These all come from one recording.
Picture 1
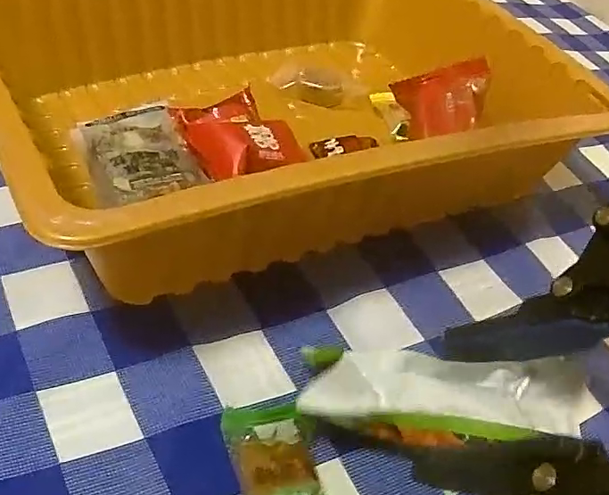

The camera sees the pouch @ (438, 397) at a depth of 7.9 in.
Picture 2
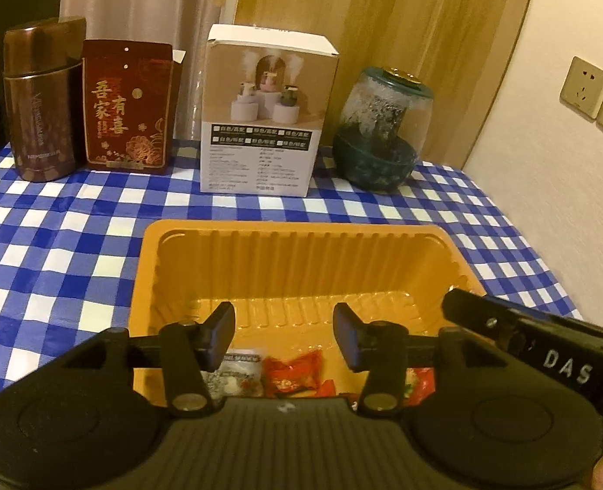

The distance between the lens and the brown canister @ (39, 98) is 9.6 in.
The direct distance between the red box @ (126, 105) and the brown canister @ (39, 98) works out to 4.4 in.
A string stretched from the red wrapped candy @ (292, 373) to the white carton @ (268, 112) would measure 10.0 in.
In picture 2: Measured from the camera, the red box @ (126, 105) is 11.8 in away.
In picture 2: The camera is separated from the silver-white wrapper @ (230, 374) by 7.9 in.
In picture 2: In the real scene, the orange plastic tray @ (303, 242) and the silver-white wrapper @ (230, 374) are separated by 4.7 in, point to point.
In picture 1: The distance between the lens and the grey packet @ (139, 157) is 10.2 in.
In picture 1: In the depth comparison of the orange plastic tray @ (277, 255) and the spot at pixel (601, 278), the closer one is the spot at pixel (601, 278).
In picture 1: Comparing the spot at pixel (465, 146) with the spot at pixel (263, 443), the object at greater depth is the spot at pixel (465, 146).
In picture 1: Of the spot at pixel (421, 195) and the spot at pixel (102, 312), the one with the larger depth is the spot at pixel (421, 195).
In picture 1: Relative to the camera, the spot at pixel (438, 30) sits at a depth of 14.7 in.
